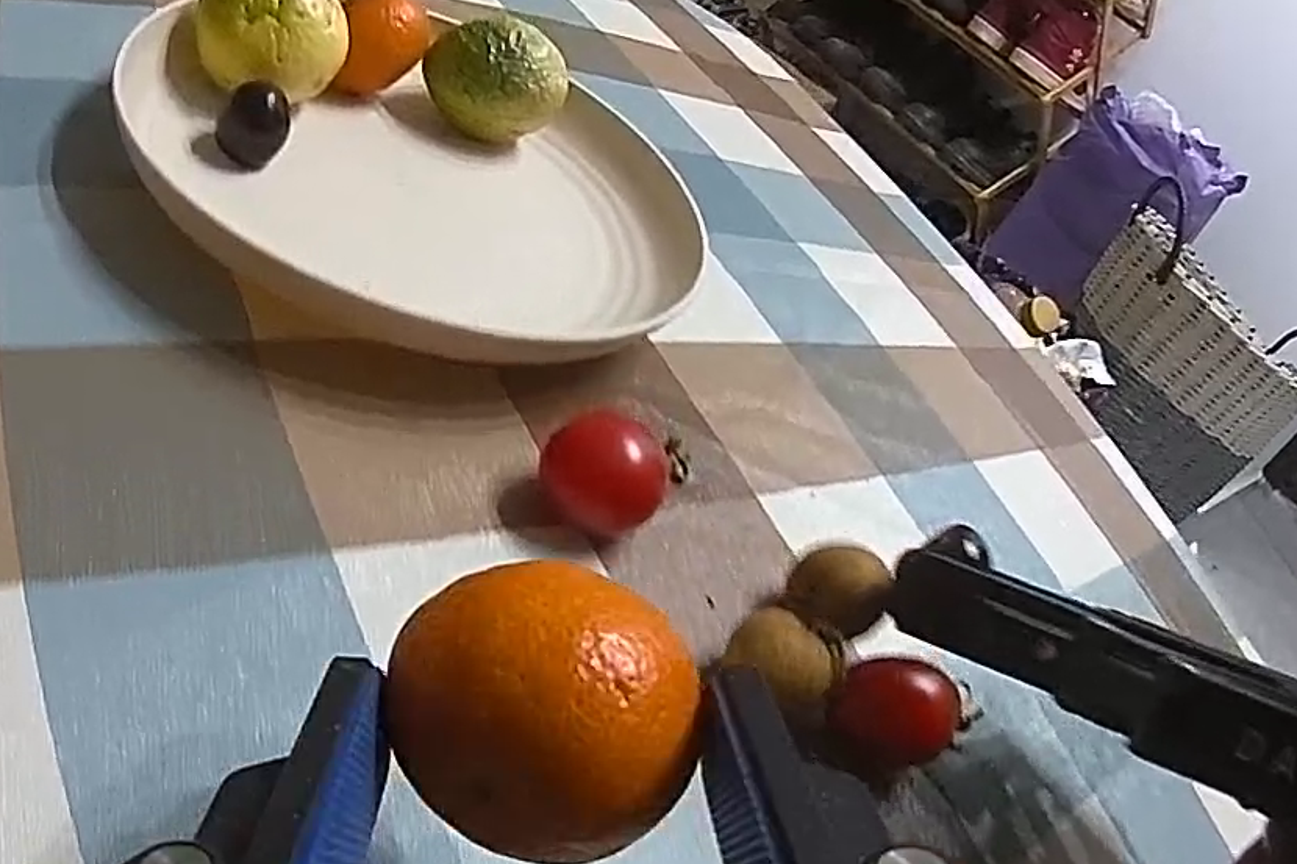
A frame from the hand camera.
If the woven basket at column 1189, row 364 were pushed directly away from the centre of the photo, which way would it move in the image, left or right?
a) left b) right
b
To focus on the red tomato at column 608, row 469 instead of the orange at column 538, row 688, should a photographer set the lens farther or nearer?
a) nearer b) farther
b
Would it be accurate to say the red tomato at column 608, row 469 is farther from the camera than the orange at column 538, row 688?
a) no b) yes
b
